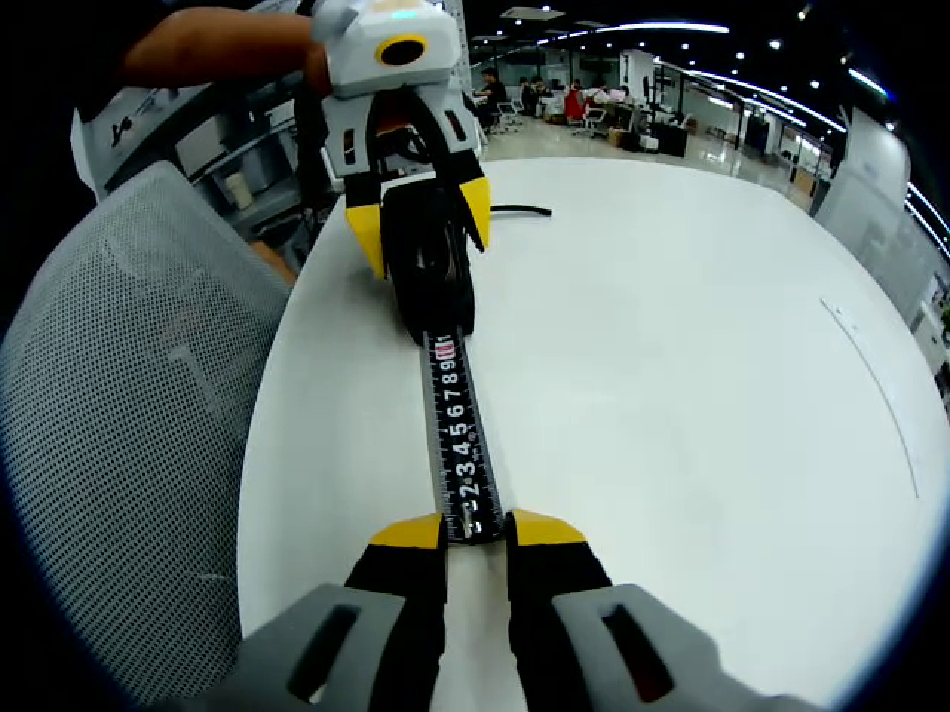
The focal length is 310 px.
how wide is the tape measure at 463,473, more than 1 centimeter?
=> Yes
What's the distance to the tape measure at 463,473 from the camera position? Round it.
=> I'd estimate 0.12 meters.
